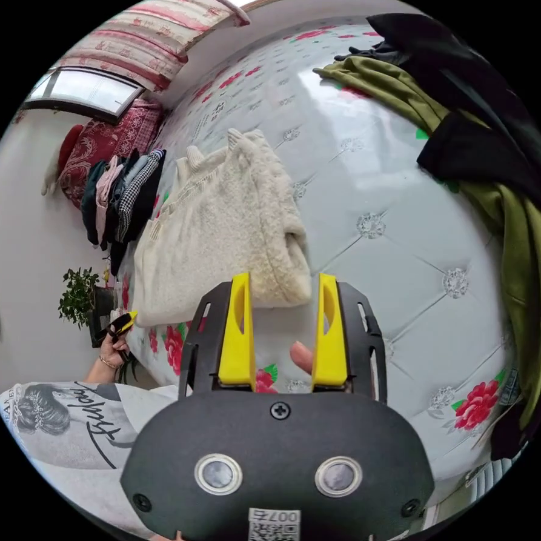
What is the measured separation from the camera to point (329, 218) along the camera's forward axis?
0.636 ft

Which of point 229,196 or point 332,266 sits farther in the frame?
point 229,196

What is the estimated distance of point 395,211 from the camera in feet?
0.504

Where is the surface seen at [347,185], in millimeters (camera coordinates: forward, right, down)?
(186, 95, -107)

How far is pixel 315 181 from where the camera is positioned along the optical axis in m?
0.210

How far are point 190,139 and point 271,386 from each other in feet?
2.601

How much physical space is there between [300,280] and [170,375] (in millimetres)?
447

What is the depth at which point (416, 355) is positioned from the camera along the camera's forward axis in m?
0.123

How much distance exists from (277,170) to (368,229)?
0.454ft

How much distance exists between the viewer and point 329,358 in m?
0.062

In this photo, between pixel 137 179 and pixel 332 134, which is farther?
pixel 137 179

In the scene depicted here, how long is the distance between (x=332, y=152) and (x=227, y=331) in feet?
0.844

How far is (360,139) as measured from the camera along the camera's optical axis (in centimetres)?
18.1

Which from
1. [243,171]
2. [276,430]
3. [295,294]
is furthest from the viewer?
[243,171]

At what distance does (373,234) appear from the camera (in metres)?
0.165

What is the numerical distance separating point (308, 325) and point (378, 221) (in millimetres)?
144

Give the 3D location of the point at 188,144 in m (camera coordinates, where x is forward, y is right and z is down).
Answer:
(0.498, -0.306, -0.472)

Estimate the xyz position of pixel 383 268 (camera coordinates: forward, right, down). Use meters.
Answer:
(0.156, 0.119, -0.003)

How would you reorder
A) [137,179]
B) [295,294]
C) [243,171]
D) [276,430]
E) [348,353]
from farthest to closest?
[137,179] > [243,171] > [295,294] > [348,353] > [276,430]

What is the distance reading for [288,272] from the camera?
170 millimetres

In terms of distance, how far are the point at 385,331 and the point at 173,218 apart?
1.583 ft

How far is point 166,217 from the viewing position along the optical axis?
0.421 metres

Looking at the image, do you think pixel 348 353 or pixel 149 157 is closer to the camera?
pixel 348 353
